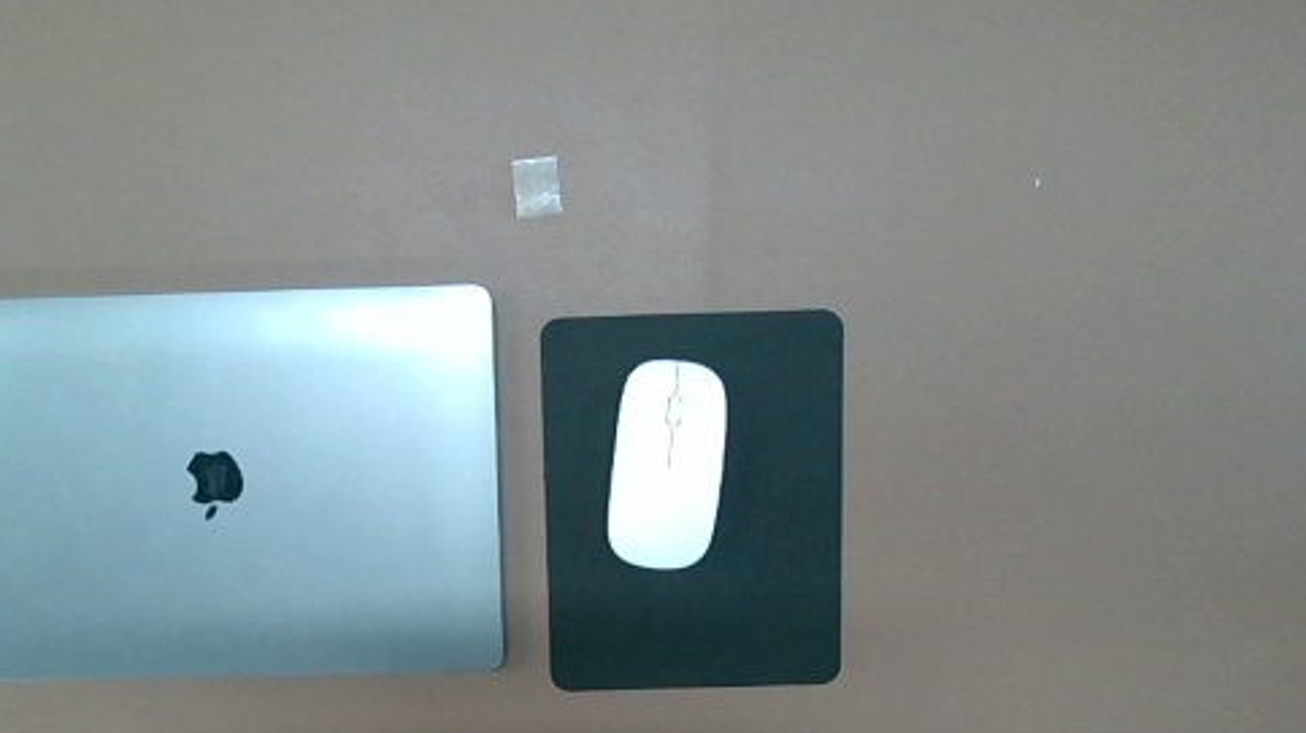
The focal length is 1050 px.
If both were equally far from the lens, would the laptop block less of the view behind it than the white mouse?
no
Imagine arms parked at each side of the frame. Which arm, right or left, would need to stretch less to reach the laptop?
left
In a mirror-image copy of this photo, is the white mouse to the left or right of the laptop?
left
If a lidar swept both from the same distance, which of the white mouse or the laptop would it hit with more beams?
the laptop
